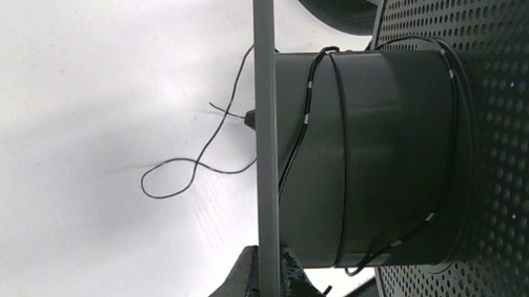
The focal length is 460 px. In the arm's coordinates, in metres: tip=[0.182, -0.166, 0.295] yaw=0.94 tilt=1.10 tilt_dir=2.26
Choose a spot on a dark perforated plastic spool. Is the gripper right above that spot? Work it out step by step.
Dark perforated plastic spool: pixel (512, 0)
Spot straight below the gripper: (137, 268)
Error right in the image ≈ 0.036 m
Error up in the image ≈ 0.064 m
Image right, in the arm's axes = (cos(yaw), sin(yaw)) = (cos(0.94), sin(0.94)) = (0.590, 0.808)
Image up, in the arm's axes = (-sin(yaw), cos(yaw)) = (-0.808, 0.590)
Move = error right · image right + error up · image up = 0.036 · (0.590, 0.808) + 0.064 · (-0.808, 0.590) = (-0.030, 0.067) m
Target = tip + move = (0.182, -0.166) + (-0.030, 0.067) = (0.152, -0.099) m
Distance to move = √((-0.030)² + 0.067²) = 0.073 m
Lined up (within 0.02 m)? 0.073 ≥ 0.02, so no
